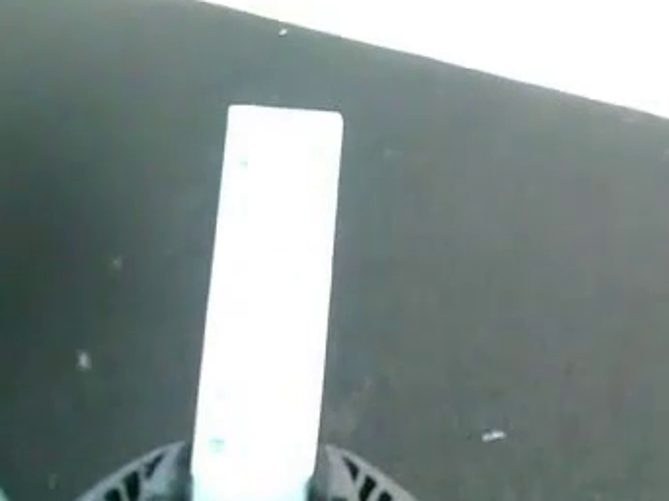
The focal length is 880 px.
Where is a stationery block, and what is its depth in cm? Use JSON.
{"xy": [270, 312], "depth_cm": 13.6}
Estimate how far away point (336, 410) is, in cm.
39.0
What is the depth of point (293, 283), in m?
0.137
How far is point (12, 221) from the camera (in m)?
0.441
